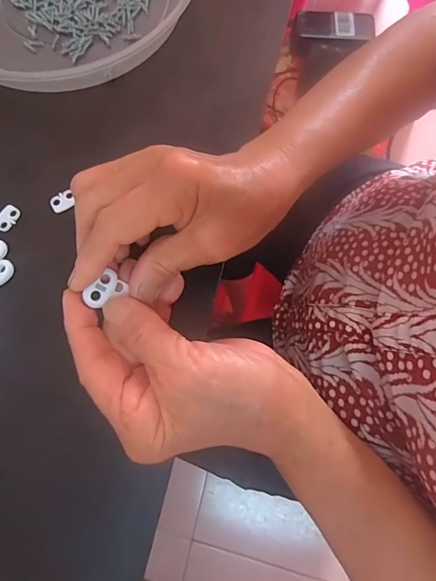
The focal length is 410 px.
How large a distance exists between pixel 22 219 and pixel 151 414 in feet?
0.568

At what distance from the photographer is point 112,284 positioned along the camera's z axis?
222 millimetres

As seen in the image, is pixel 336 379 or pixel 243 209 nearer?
pixel 243 209

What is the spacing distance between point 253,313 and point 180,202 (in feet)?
1.322

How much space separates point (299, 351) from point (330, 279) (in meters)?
0.074

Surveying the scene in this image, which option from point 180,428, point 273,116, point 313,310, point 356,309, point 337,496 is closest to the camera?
point 180,428

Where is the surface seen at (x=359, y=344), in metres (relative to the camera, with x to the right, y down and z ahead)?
(0.103, 0.037, 0.312)

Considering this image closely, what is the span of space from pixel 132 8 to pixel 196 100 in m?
0.102

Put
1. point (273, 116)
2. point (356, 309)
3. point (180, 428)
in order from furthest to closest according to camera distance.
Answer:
point (273, 116) → point (356, 309) → point (180, 428)

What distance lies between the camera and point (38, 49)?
0.988 feet

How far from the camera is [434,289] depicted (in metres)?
0.247

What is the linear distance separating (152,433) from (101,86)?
0.252 metres

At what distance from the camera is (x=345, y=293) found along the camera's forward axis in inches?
12.76

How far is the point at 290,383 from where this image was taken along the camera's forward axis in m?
0.214

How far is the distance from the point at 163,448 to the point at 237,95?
0.842 ft

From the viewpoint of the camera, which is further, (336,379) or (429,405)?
(336,379)

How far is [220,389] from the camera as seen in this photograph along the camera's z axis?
193 millimetres

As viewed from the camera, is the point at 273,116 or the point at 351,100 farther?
the point at 273,116

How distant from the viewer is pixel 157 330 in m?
0.205

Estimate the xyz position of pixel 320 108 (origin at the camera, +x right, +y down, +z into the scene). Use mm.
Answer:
(66, -117, 248)

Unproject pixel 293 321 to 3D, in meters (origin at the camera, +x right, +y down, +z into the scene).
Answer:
(0.070, 0.026, 0.393)

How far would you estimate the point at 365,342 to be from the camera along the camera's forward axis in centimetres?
31.1

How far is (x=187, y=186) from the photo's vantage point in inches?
7.27
